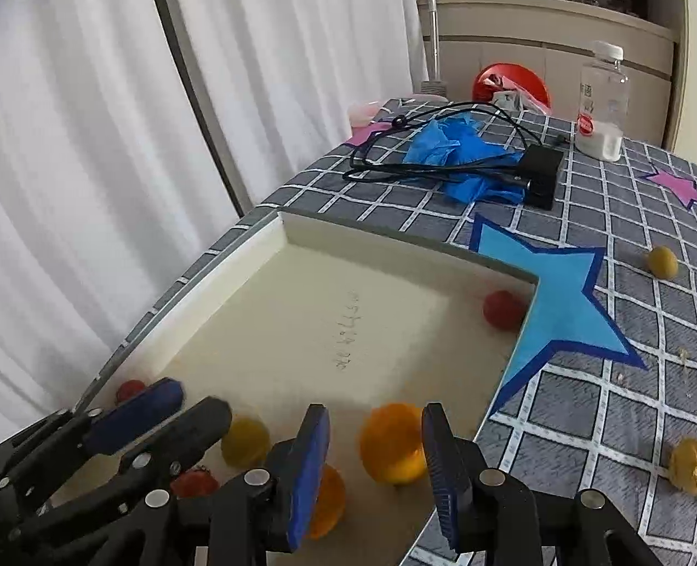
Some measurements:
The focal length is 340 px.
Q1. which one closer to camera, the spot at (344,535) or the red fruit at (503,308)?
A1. The spot at (344,535)

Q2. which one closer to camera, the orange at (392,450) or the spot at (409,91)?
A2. The orange at (392,450)

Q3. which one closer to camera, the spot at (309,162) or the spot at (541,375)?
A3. The spot at (541,375)

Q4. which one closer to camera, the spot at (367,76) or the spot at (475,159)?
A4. The spot at (475,159)

